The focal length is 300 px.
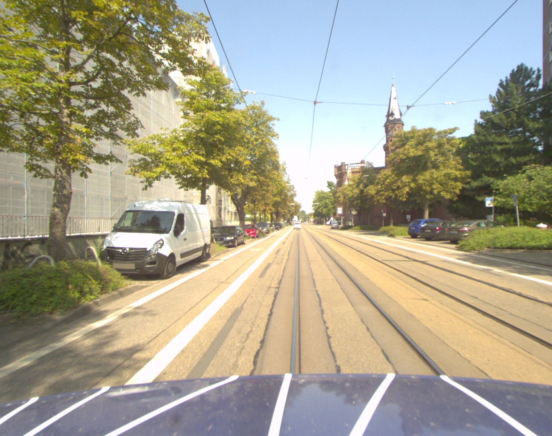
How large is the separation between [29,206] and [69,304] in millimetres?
19603

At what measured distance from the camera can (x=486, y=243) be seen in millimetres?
14802

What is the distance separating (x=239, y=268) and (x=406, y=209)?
44238mm

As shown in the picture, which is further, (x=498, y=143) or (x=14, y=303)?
(x=498, y=143)

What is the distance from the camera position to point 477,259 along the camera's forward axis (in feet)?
45.3

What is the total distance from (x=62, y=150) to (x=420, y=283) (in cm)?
938

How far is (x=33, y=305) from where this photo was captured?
5.60 meters

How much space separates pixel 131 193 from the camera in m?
30.4

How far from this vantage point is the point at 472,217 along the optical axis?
28728mm

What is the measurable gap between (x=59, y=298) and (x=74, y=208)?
20154 mm

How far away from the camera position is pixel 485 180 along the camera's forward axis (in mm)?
24549

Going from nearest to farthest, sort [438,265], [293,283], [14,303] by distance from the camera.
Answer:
1. [14,303]
2. [293,283]
3. [438,265]

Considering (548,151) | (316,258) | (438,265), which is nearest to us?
(438,265)

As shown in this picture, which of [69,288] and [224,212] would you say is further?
[224,212]

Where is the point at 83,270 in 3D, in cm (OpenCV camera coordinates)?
(-431, 117, 699)

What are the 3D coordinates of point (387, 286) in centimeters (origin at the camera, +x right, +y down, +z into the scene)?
(307, 188, 819)

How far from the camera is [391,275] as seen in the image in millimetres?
9849

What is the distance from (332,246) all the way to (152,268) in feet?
49.8

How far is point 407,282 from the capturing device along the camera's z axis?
8.62m

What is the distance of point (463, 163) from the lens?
3164 cm

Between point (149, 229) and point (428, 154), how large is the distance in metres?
24.6

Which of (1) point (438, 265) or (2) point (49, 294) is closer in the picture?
(2) point (49, 294)

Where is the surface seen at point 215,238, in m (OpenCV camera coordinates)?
(-3.76, 1.29, 19.26)
